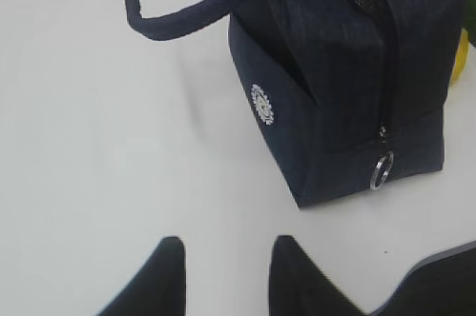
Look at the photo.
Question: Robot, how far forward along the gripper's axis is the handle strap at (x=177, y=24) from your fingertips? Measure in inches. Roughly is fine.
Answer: 8 inches

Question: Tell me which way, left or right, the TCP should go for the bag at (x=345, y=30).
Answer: Right

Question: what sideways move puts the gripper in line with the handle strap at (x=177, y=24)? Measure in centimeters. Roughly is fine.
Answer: Left by 3 centimeters

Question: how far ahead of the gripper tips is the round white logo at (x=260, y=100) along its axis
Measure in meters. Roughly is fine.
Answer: 0.27 meters

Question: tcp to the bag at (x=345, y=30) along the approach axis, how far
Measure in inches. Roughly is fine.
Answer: 7 inches

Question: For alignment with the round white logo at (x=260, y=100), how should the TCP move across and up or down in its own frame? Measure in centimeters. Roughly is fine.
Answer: Right by 3 centimeters; down by 3 centimeters

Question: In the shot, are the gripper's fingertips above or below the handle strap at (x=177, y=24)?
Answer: Below

